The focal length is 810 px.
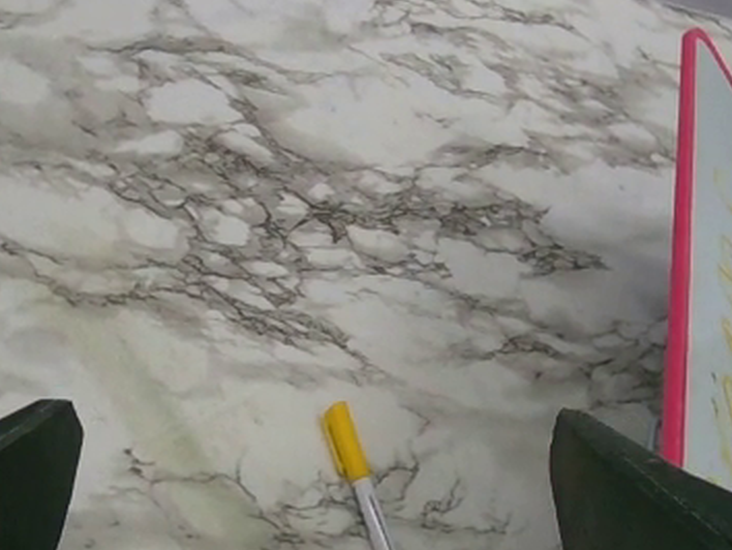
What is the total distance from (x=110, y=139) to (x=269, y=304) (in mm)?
138

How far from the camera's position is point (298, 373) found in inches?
16.79

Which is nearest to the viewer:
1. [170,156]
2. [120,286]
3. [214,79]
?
[120,286]

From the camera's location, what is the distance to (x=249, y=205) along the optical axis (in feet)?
1.568

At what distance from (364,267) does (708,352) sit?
0.217 m

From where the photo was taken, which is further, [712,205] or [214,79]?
[214,79]

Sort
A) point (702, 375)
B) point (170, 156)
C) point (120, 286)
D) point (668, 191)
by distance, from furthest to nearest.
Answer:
point (668, 191), point (170, 156), point (120, 286), point (702, 375)

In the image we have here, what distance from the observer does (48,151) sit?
45.3cm

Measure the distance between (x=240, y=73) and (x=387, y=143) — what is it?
10.7cm

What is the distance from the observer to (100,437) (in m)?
0.371

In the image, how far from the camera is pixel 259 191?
0.487 meters

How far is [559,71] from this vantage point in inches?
26.07

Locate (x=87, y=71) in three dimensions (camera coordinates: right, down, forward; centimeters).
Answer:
(-17.0, -12.4, 49.6)

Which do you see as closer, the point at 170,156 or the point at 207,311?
the point at 207,311

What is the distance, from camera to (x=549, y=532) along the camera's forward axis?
0.423m

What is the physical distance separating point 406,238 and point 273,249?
0.287 feet

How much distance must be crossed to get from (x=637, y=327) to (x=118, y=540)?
0.349 meters

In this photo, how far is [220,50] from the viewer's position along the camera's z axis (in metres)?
0.544

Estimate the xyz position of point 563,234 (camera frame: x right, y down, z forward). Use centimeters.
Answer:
(13.3, -2.7, 55.5)

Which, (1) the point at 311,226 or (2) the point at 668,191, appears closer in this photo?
(1) the point at 311,226

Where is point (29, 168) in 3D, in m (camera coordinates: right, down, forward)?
(-0.185, -0.058, 0.442)

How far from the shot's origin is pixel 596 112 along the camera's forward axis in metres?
0.646

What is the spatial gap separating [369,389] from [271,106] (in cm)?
20.6
